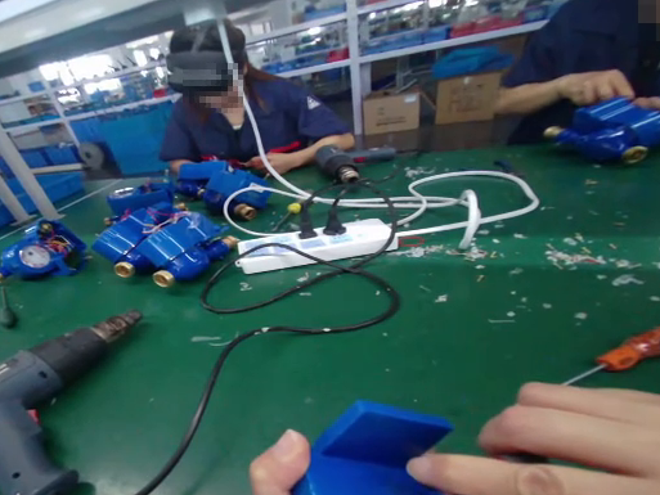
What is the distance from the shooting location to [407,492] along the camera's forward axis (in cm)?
16.4

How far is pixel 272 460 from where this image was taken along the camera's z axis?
0.155 meters

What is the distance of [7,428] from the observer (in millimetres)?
288

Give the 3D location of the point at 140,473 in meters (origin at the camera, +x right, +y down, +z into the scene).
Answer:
(-0.151, 0.248, 0.285)

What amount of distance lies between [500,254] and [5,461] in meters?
0.637

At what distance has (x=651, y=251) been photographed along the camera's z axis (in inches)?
24.11

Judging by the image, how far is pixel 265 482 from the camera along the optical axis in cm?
15.1

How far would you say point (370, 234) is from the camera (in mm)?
668

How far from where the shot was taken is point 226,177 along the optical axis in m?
0.876

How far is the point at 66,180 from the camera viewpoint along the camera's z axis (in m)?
1.262

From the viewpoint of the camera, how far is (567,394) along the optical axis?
17.5 centimetres

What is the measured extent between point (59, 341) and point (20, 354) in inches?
1.72

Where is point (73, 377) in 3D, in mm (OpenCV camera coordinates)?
(-281, 191, 383)

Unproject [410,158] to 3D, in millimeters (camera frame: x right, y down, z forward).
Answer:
(175, -283, 1134)

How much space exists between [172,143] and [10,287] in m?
0.839
